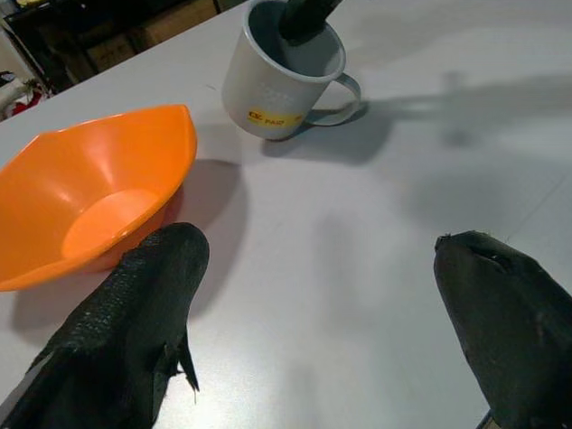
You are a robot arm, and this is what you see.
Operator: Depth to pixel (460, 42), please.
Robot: Around 0.363 metres.
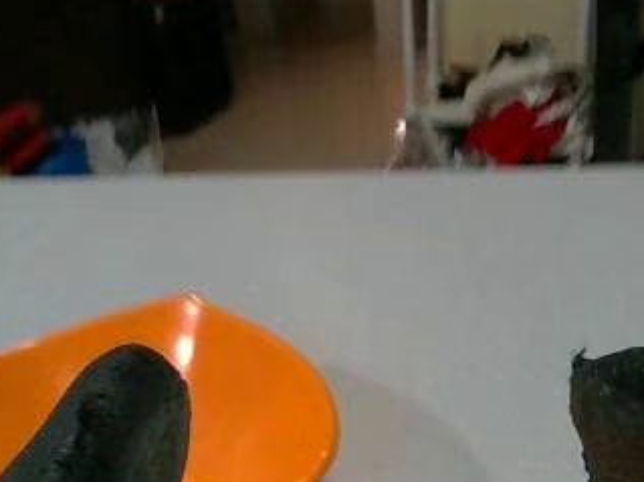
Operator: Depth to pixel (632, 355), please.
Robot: Around 0.089 metres.
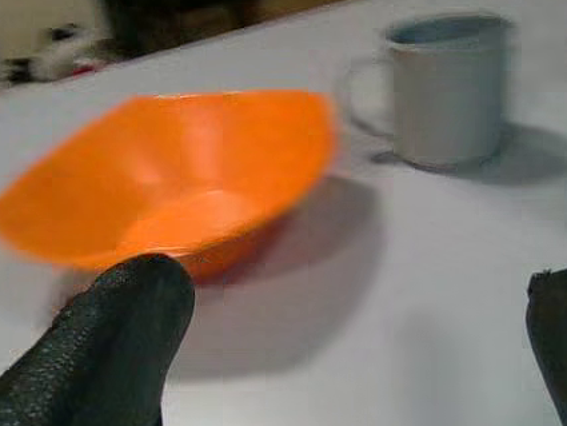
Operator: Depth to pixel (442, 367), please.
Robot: Around 0.213 metres.
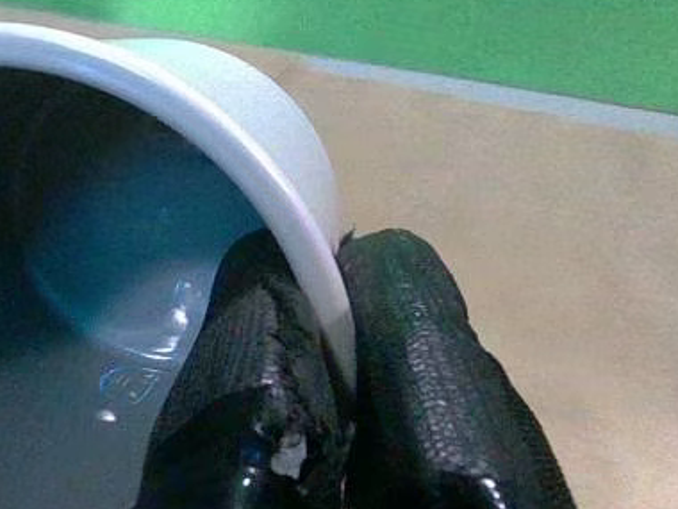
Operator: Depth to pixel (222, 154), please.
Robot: Around 0.068 metres.
